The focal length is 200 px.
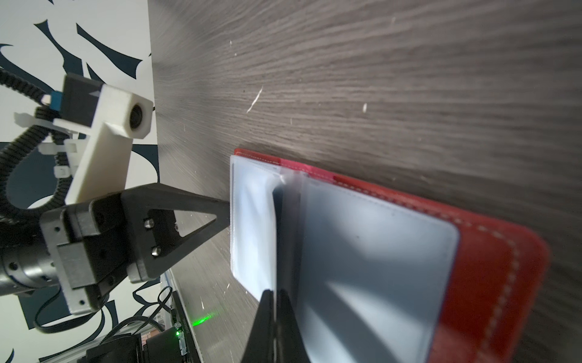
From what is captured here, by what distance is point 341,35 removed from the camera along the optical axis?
0.269 ft

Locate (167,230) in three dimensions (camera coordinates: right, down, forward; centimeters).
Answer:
(-9.1, 3.5, 16.2)

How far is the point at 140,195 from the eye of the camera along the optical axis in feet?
0.461

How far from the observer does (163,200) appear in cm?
14.6

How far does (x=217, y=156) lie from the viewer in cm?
19.8

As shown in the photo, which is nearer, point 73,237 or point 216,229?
point 73,237

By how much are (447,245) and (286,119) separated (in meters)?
0.086

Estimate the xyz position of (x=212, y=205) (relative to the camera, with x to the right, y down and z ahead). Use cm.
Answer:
(-5.4, 1.7, 15.8)

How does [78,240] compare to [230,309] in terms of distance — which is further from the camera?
[230,309]

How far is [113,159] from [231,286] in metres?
0.151

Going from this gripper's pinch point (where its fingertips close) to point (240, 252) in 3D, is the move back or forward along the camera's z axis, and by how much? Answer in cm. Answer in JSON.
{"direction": "forward", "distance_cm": 5.5}

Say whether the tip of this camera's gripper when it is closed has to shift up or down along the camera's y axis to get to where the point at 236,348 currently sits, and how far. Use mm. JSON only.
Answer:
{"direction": "down", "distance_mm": 116}

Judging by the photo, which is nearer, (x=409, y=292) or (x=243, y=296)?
(x=409, y=292)

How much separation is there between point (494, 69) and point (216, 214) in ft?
0.521

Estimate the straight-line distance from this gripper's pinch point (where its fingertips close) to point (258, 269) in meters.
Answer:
0.042

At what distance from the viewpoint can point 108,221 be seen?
0.127m

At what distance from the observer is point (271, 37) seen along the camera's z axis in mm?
116

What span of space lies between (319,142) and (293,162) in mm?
20

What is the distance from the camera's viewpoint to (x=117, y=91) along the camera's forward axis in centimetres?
14.0

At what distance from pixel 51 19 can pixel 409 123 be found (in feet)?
2.251

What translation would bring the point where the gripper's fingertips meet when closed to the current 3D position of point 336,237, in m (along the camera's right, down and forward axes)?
(0.023, -0.028, -0.005)

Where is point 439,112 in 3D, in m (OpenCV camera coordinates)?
(0.046, -0.020, 0.060)

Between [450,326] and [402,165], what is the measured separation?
0.161ft

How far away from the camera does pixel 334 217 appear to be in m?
0.089

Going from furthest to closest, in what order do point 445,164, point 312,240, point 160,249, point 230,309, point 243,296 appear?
point 230,309 > point 243,296 > point 160,249 > point 312,240 > point 445,164

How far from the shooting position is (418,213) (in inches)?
2.58

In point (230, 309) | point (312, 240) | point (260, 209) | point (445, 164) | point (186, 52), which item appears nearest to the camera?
point (445, 164)
